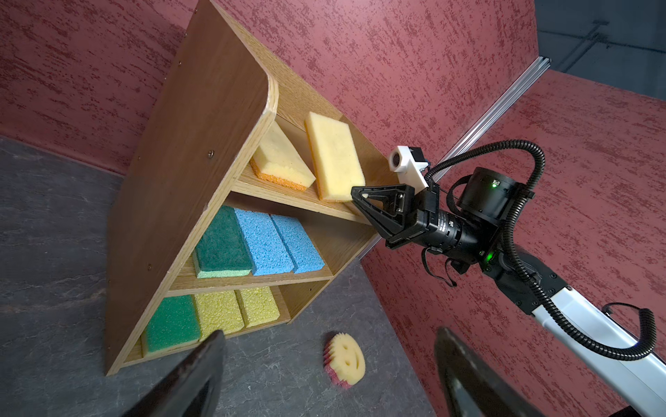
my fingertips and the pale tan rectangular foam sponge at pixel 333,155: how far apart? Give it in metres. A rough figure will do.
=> 0.27
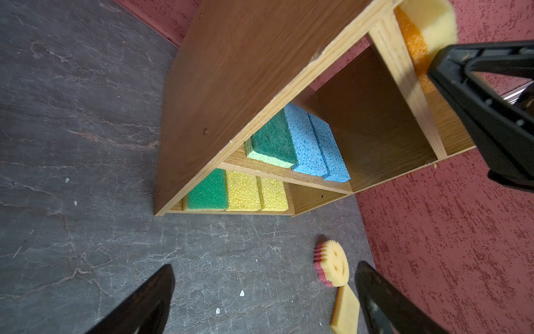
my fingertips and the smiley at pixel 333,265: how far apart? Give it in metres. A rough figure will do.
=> 0.45
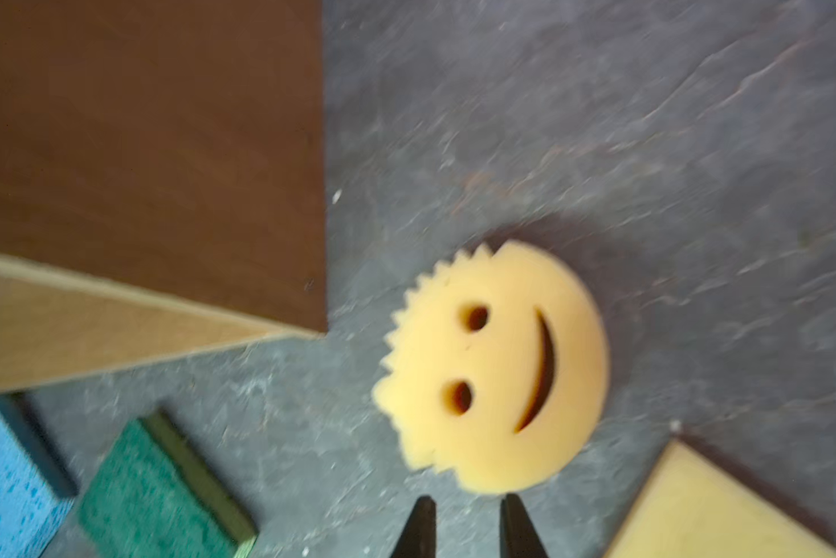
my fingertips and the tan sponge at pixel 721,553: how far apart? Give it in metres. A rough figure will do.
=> 0.11
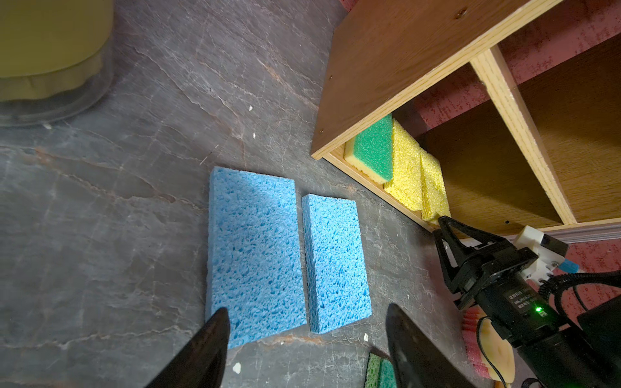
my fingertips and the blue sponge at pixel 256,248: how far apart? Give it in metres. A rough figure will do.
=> 0.09
